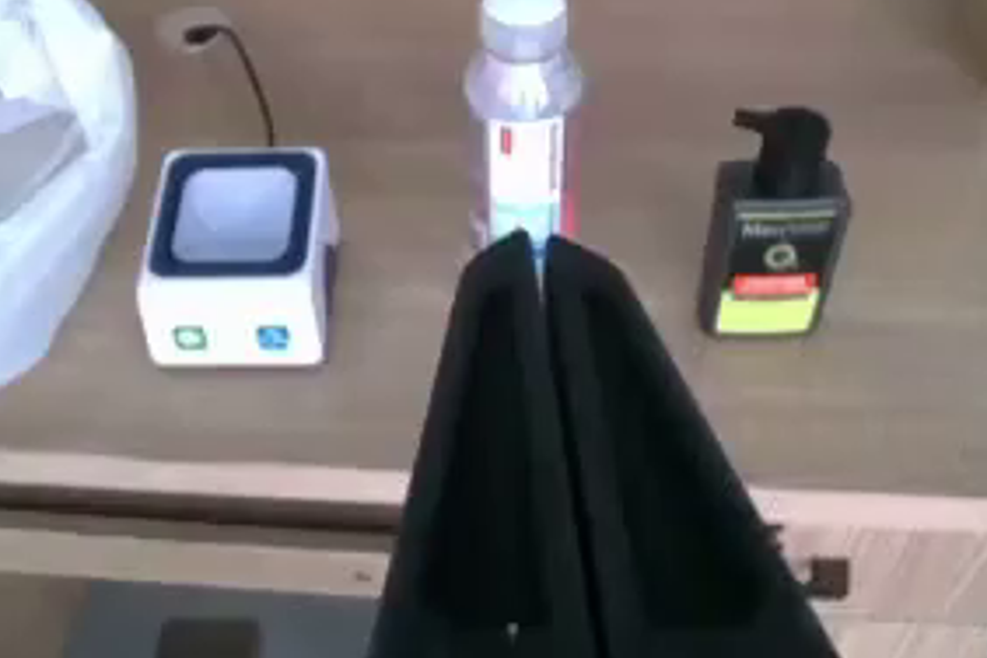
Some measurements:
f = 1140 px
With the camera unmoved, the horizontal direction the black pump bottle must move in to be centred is left.
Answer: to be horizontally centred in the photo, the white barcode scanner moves right.
